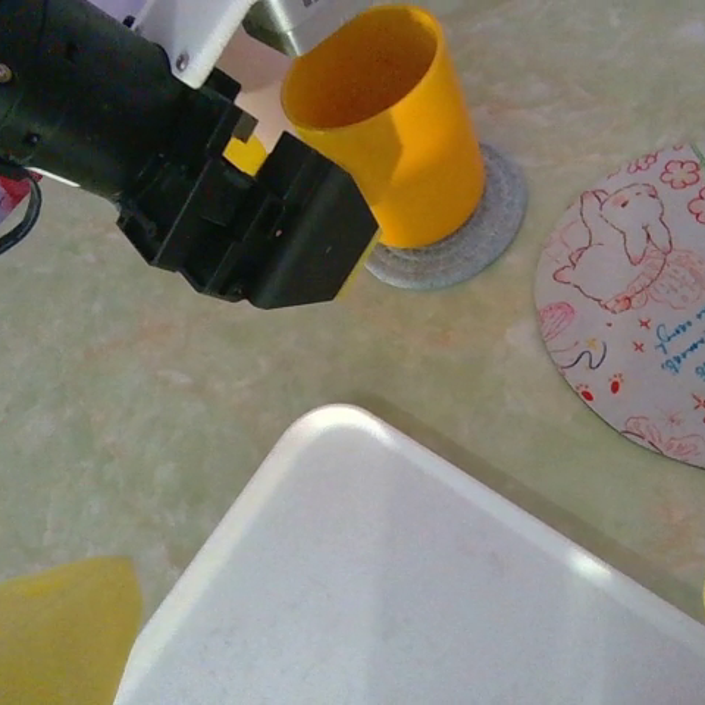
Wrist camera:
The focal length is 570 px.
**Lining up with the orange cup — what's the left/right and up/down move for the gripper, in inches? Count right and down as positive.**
(-0.5, -2.3)

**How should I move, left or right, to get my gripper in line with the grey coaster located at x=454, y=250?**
right

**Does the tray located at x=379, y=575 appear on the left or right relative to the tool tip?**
left

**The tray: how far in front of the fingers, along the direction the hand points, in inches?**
5.0

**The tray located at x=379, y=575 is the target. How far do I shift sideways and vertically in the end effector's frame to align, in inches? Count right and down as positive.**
(-0.6, 5.1)

